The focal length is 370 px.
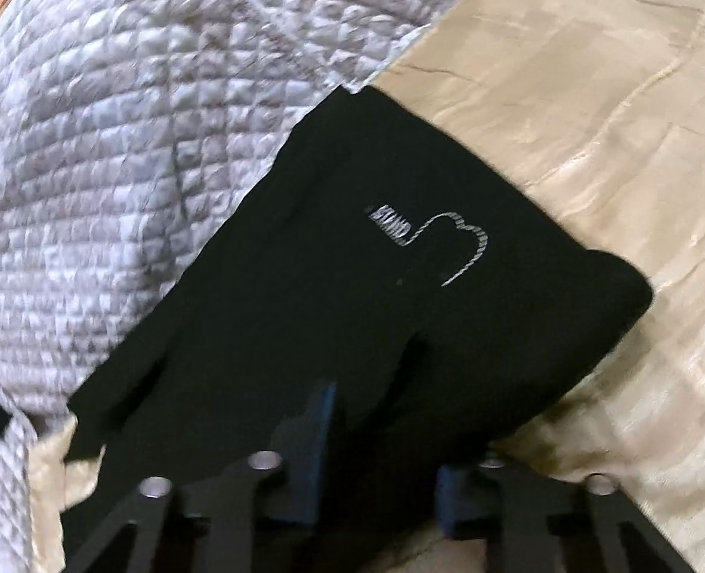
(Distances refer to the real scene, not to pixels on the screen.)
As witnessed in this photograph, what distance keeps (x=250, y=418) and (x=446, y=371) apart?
0.105 metres

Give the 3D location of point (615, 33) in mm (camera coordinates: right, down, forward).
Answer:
(155, -157, 139)

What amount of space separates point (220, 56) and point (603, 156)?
36.9 cm

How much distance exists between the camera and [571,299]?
0.083m

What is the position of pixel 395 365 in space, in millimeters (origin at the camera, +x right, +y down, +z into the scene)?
(14, 26, 118)

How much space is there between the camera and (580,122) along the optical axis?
13.3 centimetres

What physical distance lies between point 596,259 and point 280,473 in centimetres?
9.6

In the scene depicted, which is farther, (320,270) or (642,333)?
(320,270)

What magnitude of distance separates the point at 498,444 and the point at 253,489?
73mm

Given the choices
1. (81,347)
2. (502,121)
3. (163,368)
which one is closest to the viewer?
(502,121)

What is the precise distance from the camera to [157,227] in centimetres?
38.5

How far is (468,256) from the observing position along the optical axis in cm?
12.5

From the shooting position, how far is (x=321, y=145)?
0.803 ft

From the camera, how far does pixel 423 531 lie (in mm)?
97

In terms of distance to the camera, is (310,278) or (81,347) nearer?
(310,278)

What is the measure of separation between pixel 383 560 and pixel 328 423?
58mm

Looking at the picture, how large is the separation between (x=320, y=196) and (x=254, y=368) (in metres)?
0.109

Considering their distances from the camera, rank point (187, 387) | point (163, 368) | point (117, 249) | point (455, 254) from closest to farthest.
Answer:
point (455, 254), point (187, 387), point (163, 368), point (117, 249)

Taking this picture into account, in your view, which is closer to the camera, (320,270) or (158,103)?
(320,270)

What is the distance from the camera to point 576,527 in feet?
0.183

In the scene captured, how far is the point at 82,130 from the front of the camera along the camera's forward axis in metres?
0.304

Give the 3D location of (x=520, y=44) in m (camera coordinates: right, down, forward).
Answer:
(0.110, -0.165, 0.189)

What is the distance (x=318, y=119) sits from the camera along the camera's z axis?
0.880 ft
